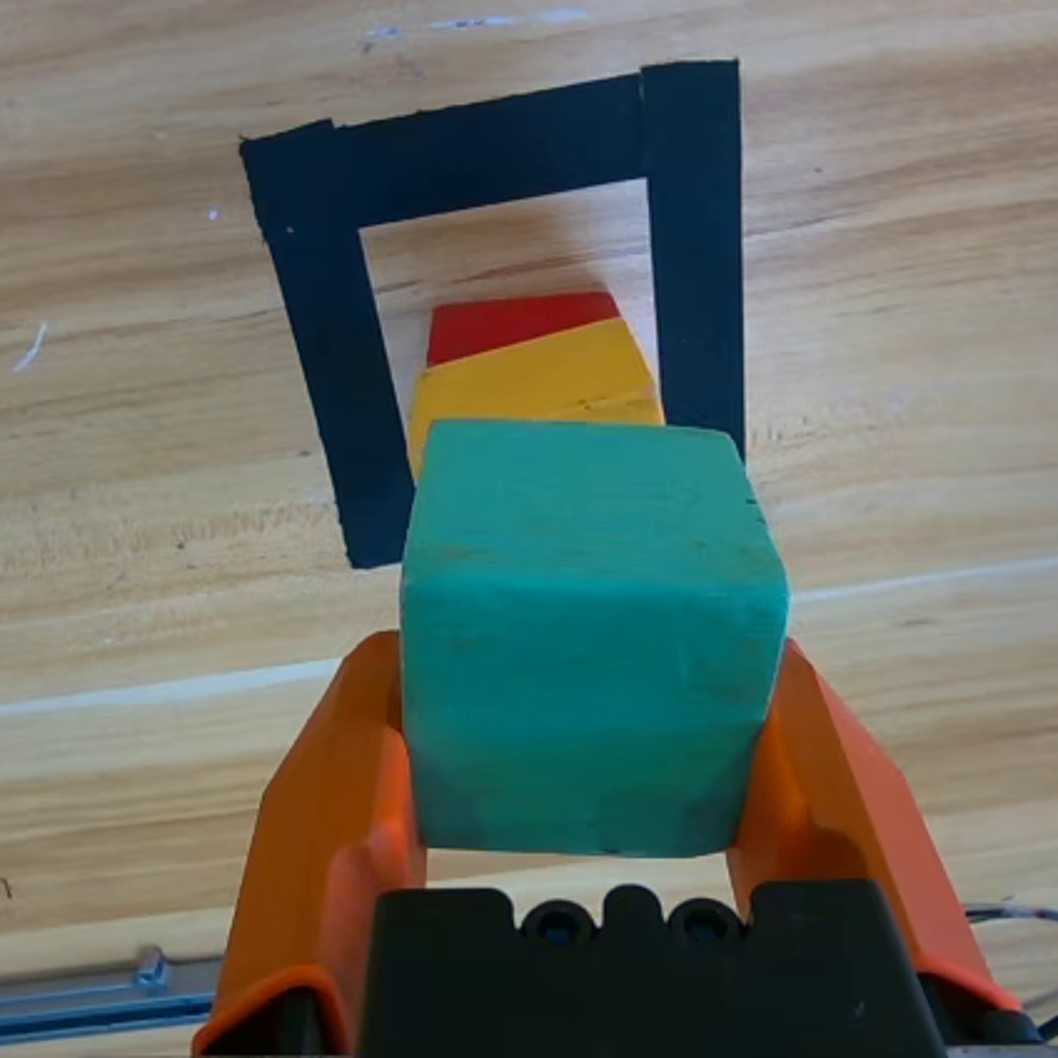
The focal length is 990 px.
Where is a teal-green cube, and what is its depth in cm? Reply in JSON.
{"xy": [592, 575], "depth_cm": 10.0}
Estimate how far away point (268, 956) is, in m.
0.086
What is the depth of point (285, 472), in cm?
24.0
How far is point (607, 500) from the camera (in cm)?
11.1
